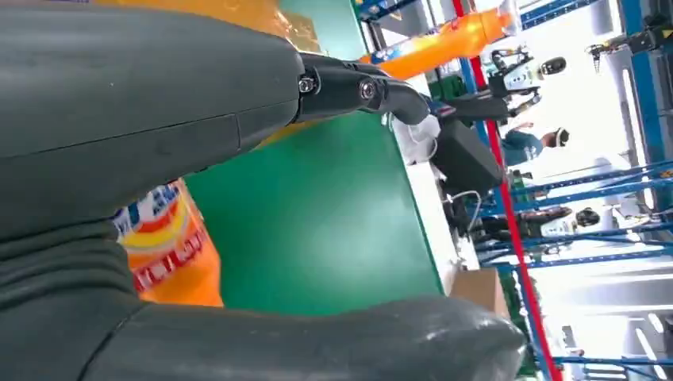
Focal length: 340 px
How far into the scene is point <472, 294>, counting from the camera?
90.6 cm

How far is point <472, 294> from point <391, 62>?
64.4 cm

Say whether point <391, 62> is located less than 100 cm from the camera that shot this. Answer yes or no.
yes

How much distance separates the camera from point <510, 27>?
53.2 cm

